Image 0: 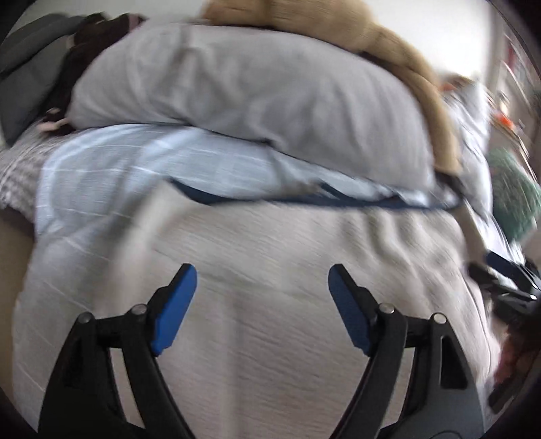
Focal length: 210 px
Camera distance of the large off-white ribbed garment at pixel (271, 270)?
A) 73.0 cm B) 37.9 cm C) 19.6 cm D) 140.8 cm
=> C)
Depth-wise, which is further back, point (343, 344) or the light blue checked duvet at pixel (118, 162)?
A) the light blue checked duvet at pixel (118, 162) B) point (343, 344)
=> A)
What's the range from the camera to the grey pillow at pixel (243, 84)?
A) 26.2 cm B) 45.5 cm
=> A)
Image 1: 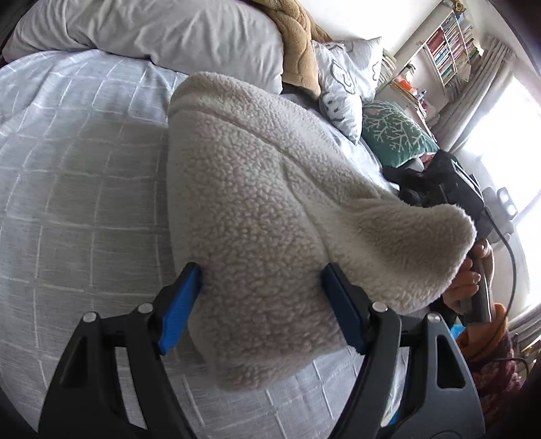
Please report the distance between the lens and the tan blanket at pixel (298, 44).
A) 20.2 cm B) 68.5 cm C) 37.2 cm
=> C)
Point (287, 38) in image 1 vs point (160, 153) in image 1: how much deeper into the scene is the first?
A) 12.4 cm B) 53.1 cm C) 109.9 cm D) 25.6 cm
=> A)
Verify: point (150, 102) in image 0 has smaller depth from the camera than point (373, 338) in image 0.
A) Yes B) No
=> B)
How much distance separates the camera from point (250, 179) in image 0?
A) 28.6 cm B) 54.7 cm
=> A)
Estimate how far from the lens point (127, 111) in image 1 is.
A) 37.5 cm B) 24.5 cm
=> B)
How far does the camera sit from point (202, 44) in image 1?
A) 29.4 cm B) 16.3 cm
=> A)
